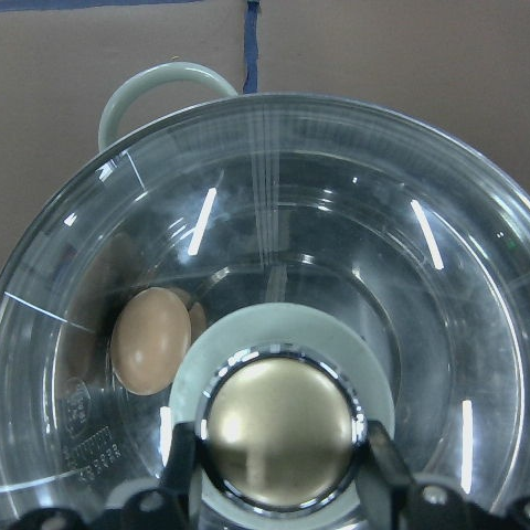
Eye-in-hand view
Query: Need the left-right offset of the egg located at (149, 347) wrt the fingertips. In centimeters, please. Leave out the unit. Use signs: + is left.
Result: 5.9
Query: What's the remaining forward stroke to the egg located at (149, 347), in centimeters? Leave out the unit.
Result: 10.9
